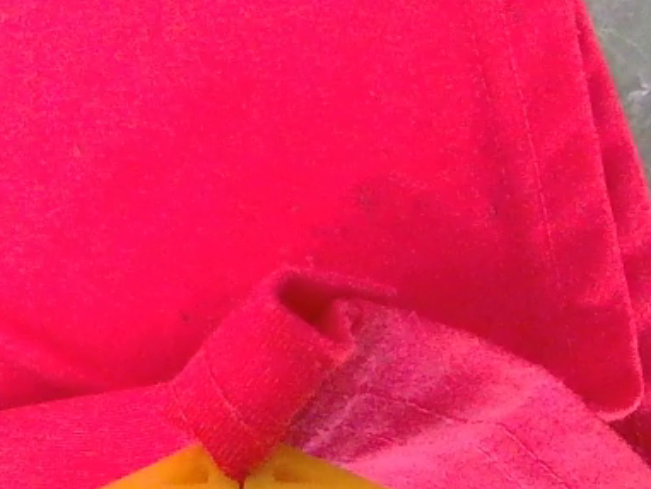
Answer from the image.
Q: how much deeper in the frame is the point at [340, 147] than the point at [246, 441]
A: 6.6 cm.
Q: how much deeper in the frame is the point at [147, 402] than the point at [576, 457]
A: 2.1 cm.
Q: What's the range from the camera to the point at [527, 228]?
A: 14.4 cm.
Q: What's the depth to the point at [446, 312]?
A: 14.7 cm.
